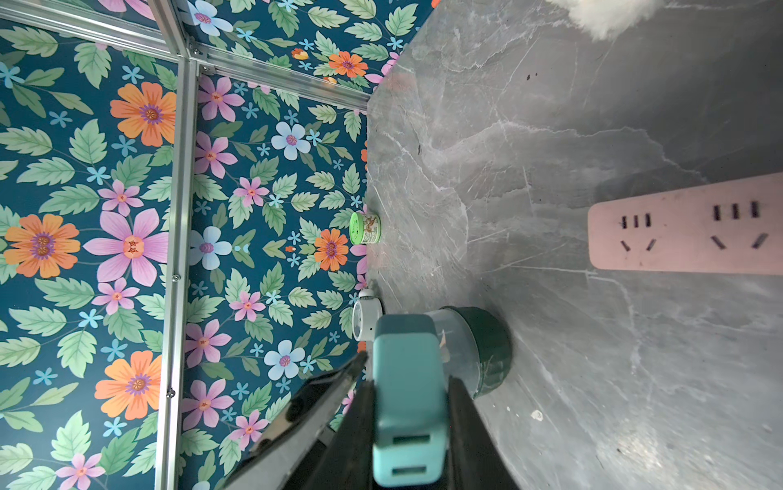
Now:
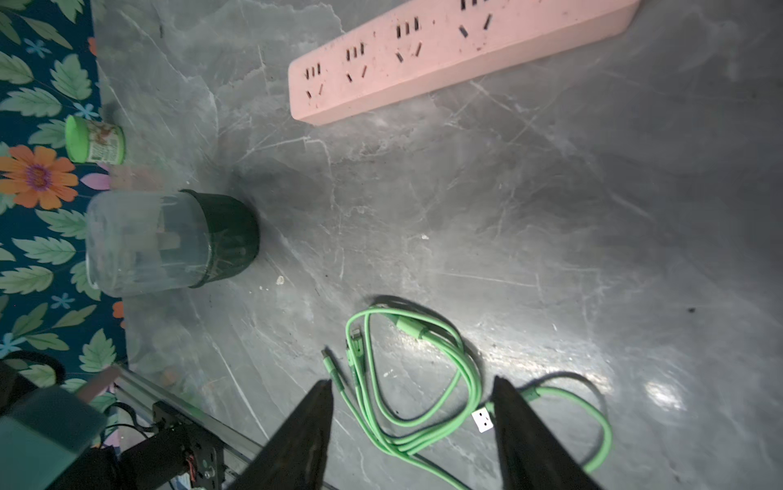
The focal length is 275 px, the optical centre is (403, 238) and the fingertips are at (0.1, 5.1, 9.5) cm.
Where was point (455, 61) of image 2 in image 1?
out of view
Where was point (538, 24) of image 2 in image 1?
out of view
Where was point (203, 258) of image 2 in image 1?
[474, 387]
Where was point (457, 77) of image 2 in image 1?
out of view
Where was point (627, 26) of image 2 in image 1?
out of view
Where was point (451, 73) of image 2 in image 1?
out of view
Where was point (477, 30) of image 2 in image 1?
out of view
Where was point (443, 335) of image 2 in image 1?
out of view
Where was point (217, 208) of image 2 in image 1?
[486, 336]
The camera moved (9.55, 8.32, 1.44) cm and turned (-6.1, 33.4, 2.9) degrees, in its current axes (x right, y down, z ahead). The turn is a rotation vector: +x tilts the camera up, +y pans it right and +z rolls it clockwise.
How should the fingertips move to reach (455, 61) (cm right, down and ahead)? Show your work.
Same point in image 1: out of view, so can't triangulate
Depth by eye ≈ 15.3 cm
Right of the camera ≈ 2.9 cm
Down from the camera ≈ -9.2 cm
Offset = (right, down, depth) - fingertips = (2.9, -9.2, 15.3) - (0.1, 5.1, 9.5) = (2.8, -14.3, 5.8) cm
Between the fingers? no
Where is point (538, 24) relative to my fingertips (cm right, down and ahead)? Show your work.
Same point in image 1: out of view, so can't triangulate
Depth by eye ≈ 13.0 cm
Right of the camera ≈ 6.4 cm
Down from the camera ≈ -9.4 cm
Offset = (right, down, depth) - fingertips = (6.4, -9.4, 13.0) - (0.1, 5.1, 9.5) = (6.3, -14.5, 3.5) cm
Between the fingers? no
